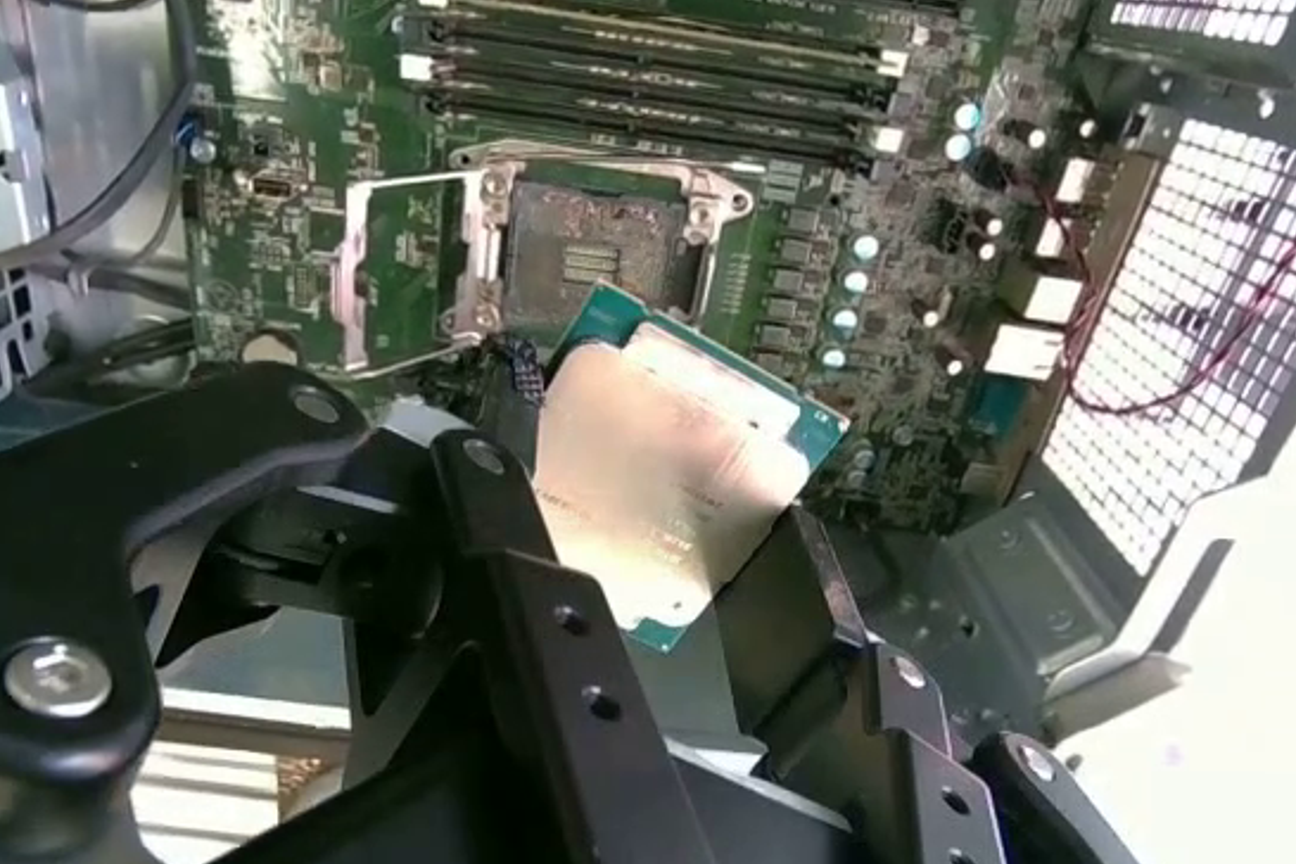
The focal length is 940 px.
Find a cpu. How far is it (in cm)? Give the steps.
Position in the image: (658, 483)
Edges: (540, 408), (760, 540)
Span in the image = √((760 − 540)² + (540 − 408)²) = 257 px
Actual span ≈ 4.3 cm
Distance = focal length × actual span ÷ span in the image = 940 × 4.3 ÷ 257 = 15.7 cm
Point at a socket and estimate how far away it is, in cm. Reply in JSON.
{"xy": [570, 259], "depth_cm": 32.9}
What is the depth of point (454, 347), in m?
0.346
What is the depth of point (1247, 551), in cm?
23.0
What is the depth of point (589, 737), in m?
0.077
